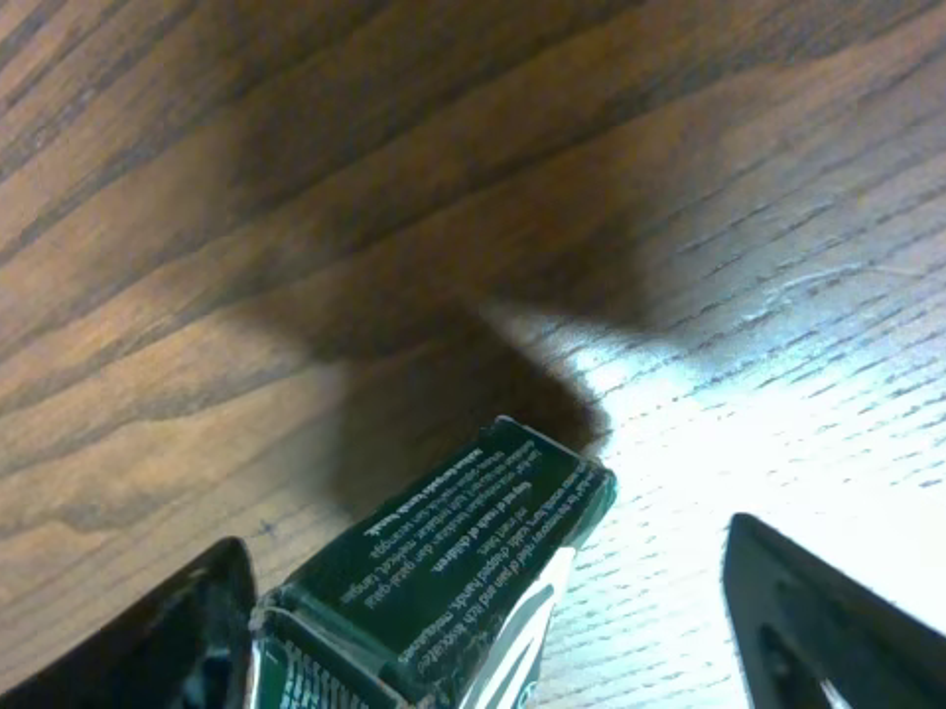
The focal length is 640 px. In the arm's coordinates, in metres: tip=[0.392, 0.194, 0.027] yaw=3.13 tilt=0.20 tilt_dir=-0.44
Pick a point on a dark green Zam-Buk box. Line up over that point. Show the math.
Dark green Zam-Buk box: at (403, 623)
Spot straight below the gripper: (507, 464)
Offset right in the picture ≈ -0.005 m
Offset up in the picture ≈ 0.009 m, ignoring height (the point only appears below the landing spot because of the viewpoint)
Picture right, in the arm's axes = (cos(yaw), sin(yaw)) = (cos(3.13), sin(3.13)) = (-1.000, 0.012)
Picture up, in the arm's axes = (-sin(yaw), cos(yaw)) = (-0.012, -1.000)
Move = offset right × picture right + offset up × picture up = -0.005 × (-1.000, 0.012) + 0.009 × (-0.012, -1.000) = (0.005, -0.009) m
Goal = tip + move = (0.392, 0.194) + (0.005, -0.009) = (0.397, 0.185) m
Length of the move = √(0.005² + (-0.009)²) = 0.010 m
Already lined up (within 0.02 m)? 0.010 < 0.02, so yes
